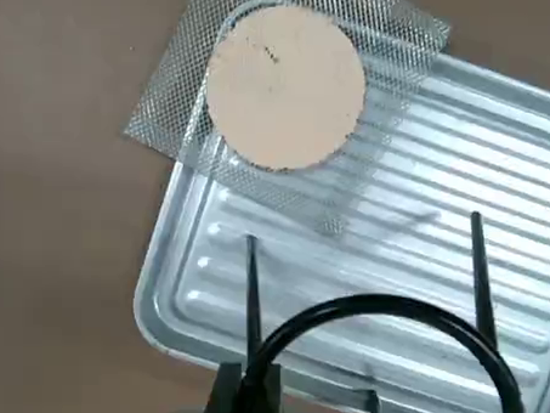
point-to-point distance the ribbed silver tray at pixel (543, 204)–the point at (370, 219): 97 millimeters.
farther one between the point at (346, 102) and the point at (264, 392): The point at (346, 102).
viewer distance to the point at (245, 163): 260 millimeters.
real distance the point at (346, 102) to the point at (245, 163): 63 millimeters.
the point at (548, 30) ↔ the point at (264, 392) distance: 254 millimeters.
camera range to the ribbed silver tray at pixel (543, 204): 262 millimeters.
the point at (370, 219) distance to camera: 263 millimeters.
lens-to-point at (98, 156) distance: 265 millimeters.
